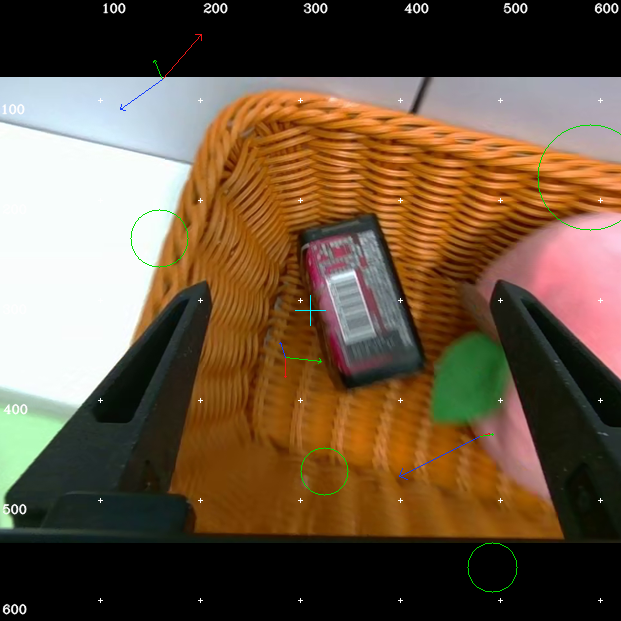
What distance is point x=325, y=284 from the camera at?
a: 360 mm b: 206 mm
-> b
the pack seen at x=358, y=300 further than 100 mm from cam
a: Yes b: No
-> a
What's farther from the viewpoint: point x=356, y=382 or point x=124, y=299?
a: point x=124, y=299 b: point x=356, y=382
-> a
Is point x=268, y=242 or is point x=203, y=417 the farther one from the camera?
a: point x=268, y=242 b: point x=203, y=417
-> a
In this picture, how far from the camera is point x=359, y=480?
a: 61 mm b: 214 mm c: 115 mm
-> b
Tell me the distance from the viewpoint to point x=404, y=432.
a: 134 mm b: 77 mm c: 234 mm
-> c
